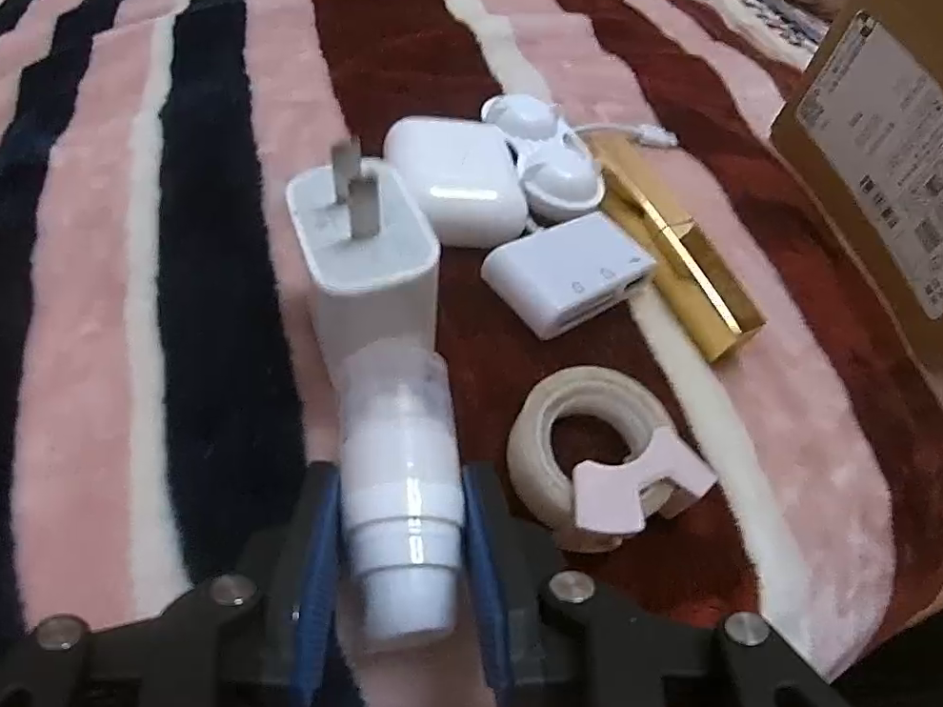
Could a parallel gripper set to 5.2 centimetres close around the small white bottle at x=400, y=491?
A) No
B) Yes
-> B
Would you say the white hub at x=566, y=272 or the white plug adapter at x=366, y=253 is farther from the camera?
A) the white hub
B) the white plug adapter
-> A
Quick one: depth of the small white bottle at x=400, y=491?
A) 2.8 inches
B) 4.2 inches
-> B
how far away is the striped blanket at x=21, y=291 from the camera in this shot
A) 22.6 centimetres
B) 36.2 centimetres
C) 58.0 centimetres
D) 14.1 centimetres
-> D
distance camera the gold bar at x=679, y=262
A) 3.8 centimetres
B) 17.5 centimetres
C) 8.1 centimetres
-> B
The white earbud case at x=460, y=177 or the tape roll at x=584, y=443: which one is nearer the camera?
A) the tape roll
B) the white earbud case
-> A
